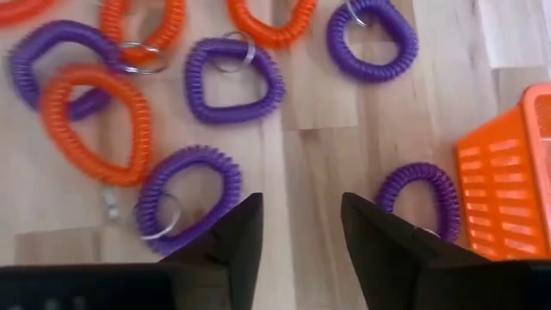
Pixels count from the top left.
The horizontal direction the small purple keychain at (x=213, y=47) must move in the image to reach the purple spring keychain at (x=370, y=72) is right.
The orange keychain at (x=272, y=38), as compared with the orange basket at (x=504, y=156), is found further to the left in the image.
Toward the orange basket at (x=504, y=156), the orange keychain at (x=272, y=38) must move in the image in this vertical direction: down.
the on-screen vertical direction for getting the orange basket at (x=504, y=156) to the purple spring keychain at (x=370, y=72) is up
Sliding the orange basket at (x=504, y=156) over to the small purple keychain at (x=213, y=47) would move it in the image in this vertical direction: up.
